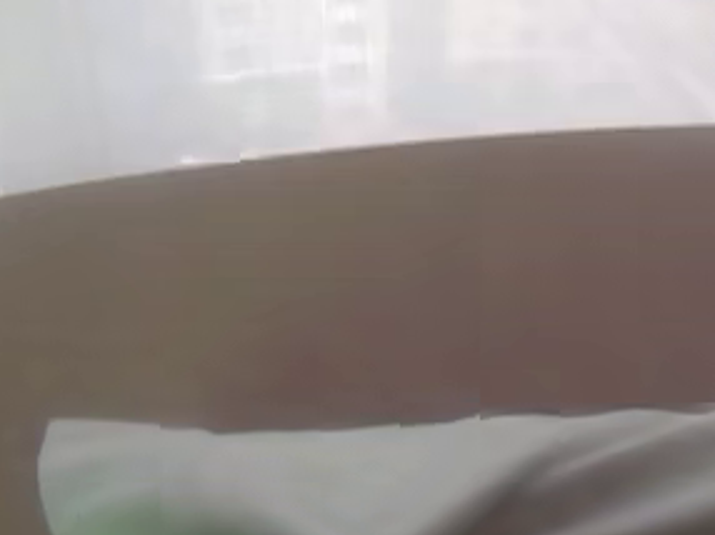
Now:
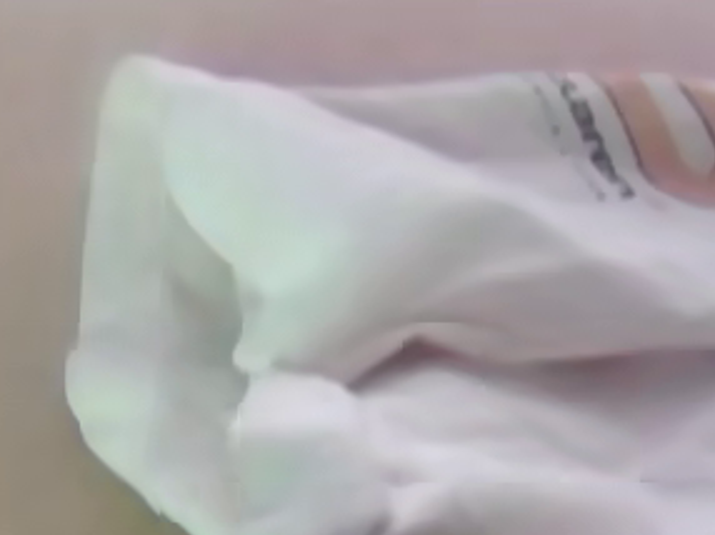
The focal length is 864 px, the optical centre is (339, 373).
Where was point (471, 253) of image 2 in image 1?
out of view
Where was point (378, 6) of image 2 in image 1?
[467, 311]
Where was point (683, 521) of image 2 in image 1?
out of view
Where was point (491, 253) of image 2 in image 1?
out of view
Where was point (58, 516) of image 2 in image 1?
out of view
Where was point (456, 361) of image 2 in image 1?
out of view
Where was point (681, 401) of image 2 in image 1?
out of view
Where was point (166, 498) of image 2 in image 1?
out of view
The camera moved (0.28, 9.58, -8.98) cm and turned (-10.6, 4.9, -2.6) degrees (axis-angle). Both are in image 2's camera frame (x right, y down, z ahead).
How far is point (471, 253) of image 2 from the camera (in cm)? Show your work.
Same point in image 1: out of view, so can't triangulate
Estimated depth ~ 23.6 cm
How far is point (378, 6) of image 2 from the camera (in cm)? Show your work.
Same point in image 1: (467, 311)
Lens distortion: too large to triangulate
Estimated depth ~ 36.7 cm
